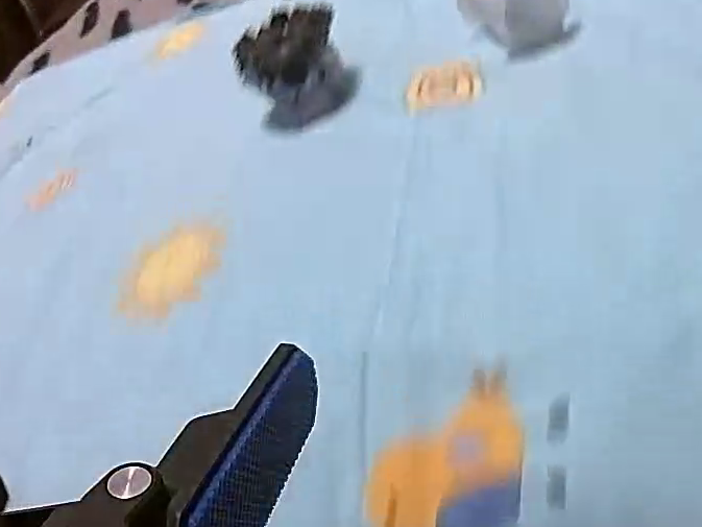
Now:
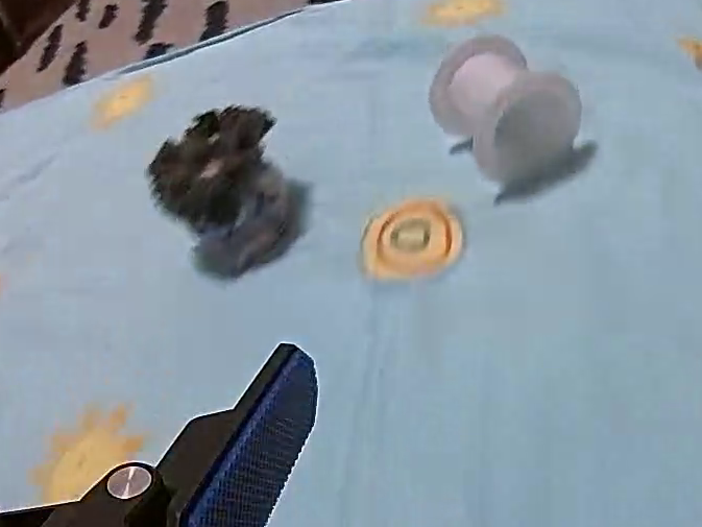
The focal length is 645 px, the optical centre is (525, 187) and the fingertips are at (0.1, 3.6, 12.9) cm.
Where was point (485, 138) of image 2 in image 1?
[499, 16]
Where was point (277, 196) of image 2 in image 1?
[335, 73]
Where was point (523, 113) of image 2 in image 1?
[526, 0]
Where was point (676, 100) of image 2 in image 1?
out of view
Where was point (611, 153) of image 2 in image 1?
[594, 29]
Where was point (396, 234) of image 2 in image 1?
[433, 82]
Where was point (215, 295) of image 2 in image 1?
[281, 147]
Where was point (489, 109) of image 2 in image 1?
out of view
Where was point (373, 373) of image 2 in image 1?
[410, 184]
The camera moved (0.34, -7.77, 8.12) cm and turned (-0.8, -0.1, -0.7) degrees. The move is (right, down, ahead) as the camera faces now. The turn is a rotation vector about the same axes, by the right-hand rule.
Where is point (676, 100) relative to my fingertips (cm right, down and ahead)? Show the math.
Match in image 1: out of view, so can't triangulate
Depth ≈ 28.1 cm
Right of the camera ≈ 6.8 cm
Down from the camera ≈ -3.9 cm
Offset = (right, down, depth) − fingertips = (6.8, -3.9, 28.1) − (0.1, 3.6, 12.9) = (6.7, -7.5, 15.2) cm
Would the fingertips close on that exact spot? no
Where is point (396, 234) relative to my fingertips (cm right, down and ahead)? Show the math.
Match in image 1: (433, 82)
Lens distortion: small
Without the rotation = (433, 82) rotated by (0.8, 0.1, 0.7) degrees = (435, 72)
Parallax in y = 72 − 234 = -162 px
Pixels from centre = 72 − 187 = -115 px
Depth = (focal length × move down − pixels from centre × move ahead) ÷ parallax = (645 × (-7.77) − (-115) × 8.12) ÷ (-162) = (-5011.65 − (-933.8)) ÷ (-162) = -4077.85 ÷ (-162) = 25.2 cm
Right of the camera = (x − centre x) × depth ÷ focal length = (396 − 525) × 25.2 ÷ 645 = -5.0 cm
Down from the camera = (y − centre y) × depth ÷ focal length = (234 − 187) × 25.2 ÷ 645 = 1.8 cm
Offset = (right, down, depth) − fingertips = (-5.0, 1.8, 25.2) − (0.1, 3.6, 12.9) = (-5.1, -1.8, 12.3) cm
Would the fingertips close on that exact spot? no
